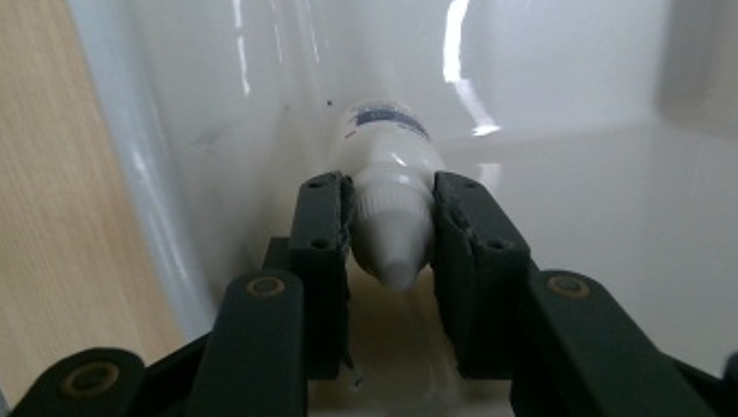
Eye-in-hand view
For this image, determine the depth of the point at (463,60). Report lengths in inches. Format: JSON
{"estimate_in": 7.0}

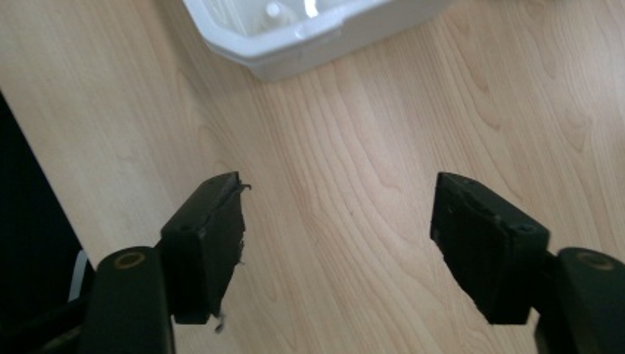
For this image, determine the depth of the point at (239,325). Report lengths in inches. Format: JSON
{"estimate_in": 10.5}

